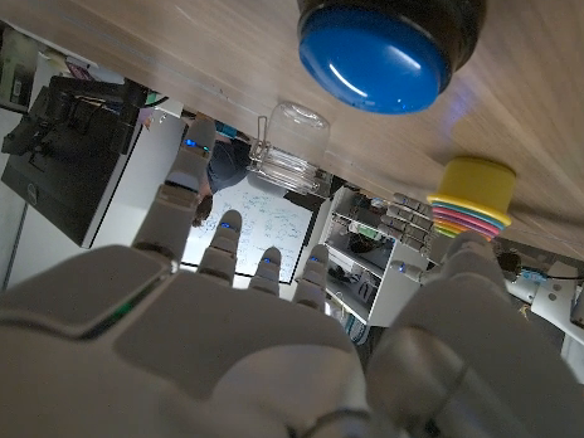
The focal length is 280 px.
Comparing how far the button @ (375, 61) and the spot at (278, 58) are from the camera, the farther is the spot at (278, 58).
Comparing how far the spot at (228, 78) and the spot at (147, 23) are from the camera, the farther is the spot at (228, 78).
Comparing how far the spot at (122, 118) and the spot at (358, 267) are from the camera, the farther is the spot at (358, 267).
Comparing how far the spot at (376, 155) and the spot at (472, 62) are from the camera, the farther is the spot at (376, 155).
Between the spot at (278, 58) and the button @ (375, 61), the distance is 139 mm.
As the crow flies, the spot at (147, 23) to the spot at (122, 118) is 465 mm.
